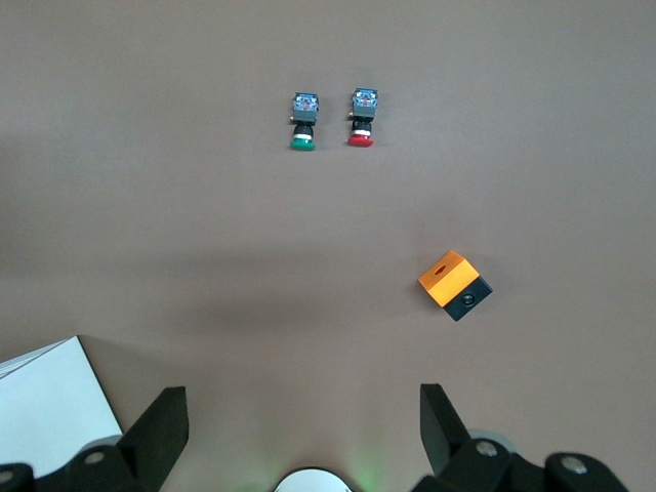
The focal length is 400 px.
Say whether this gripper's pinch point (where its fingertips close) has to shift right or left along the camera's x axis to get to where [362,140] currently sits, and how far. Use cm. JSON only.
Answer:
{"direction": "right", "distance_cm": 5.8}

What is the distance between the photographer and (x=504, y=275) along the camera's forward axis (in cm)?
64.5

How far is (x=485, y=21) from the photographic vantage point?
1.901 ft

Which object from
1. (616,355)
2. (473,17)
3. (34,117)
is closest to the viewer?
(473,17)

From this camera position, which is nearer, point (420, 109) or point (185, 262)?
point (420, 109)

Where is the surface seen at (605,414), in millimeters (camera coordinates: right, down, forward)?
(478, 290, 683)

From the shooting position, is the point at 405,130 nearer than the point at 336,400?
Yes

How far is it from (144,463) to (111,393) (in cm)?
69.6

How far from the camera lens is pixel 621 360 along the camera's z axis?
0.665 metres

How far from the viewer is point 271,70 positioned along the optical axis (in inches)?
23.60

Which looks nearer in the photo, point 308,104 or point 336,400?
point 308,104

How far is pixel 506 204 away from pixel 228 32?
50.4 cm

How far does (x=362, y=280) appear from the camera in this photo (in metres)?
0.652

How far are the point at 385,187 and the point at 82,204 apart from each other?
1.614ft

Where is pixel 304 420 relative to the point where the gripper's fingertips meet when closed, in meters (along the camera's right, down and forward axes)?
(-0.034, 0.246, 0.535)

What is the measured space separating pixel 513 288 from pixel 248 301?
0.437m

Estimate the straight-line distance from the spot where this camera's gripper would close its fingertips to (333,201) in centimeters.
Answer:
48.6

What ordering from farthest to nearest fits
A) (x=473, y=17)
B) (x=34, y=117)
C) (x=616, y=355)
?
(x=616, y=355)
(x=34, y=117)
(x=473, y=17)

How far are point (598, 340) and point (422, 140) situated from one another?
0.447 m

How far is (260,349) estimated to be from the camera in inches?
26.63

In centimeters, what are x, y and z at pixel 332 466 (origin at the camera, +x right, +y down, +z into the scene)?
(0.4, 39.7, 71.4)

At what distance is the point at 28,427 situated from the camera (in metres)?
0.525

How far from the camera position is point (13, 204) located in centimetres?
64.2

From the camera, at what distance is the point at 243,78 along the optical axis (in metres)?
0.602

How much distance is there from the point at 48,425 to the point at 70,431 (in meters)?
0.042

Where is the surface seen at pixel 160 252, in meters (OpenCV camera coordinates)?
(-0.280, 0.008, 0.651)

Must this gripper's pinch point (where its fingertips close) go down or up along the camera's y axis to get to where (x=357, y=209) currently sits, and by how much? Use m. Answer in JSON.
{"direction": "up", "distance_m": 0.120}
